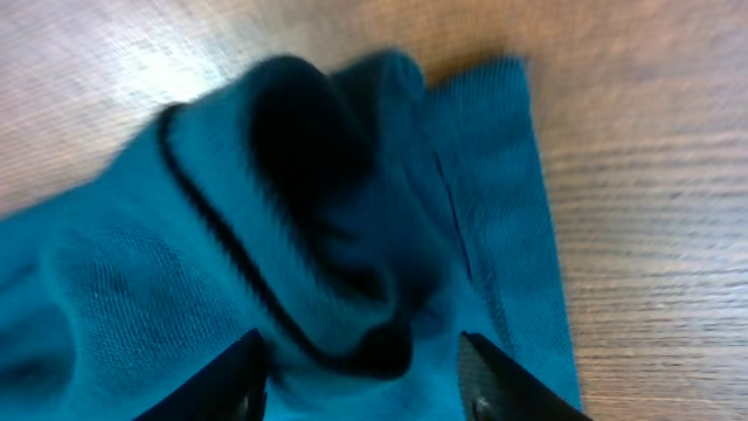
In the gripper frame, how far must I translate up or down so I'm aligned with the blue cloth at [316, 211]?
up by 3.0 cm
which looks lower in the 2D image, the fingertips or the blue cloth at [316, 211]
the fingertips
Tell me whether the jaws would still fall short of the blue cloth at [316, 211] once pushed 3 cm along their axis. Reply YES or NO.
NO
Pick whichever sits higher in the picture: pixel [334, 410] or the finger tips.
the finger tips
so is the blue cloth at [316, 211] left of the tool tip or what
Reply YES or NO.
YES
